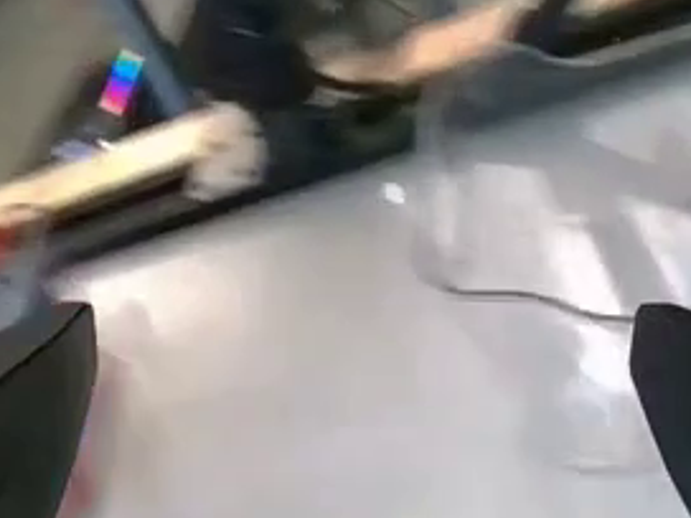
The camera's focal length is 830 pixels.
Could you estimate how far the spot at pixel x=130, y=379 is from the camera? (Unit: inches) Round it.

19 in.

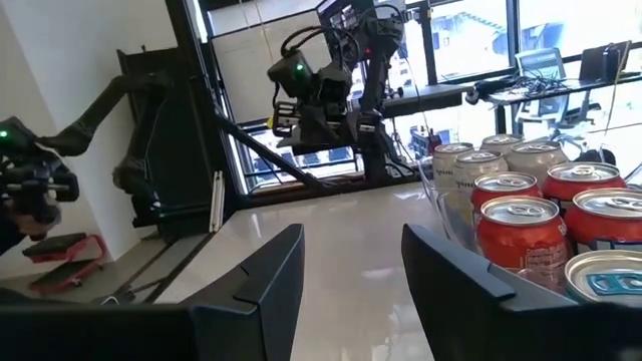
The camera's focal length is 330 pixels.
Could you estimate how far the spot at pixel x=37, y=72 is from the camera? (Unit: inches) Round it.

89 in.

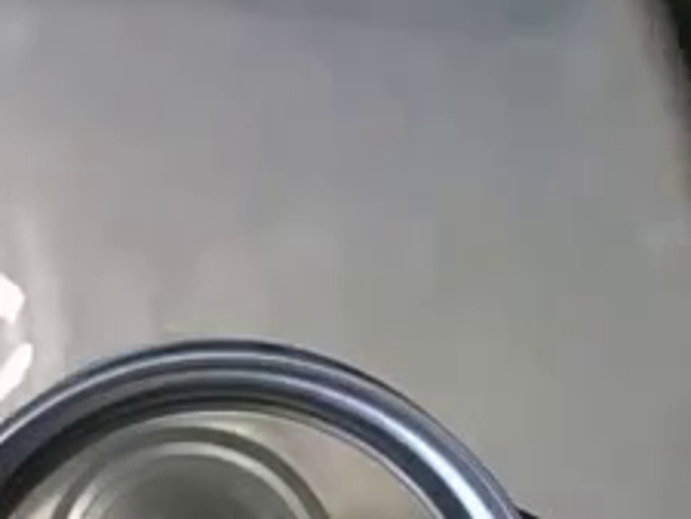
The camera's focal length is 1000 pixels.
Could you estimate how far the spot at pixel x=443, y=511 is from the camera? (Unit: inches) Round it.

3 in.

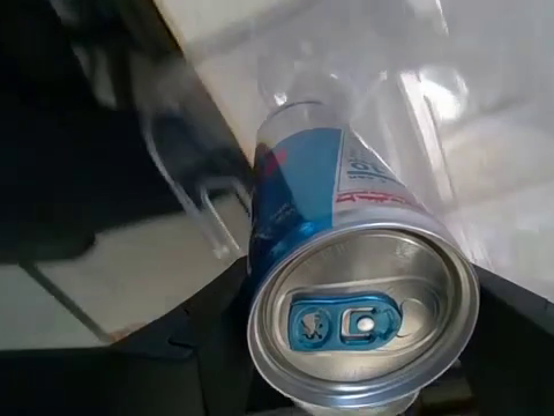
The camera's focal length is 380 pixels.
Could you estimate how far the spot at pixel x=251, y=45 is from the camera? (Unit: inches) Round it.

9 in.

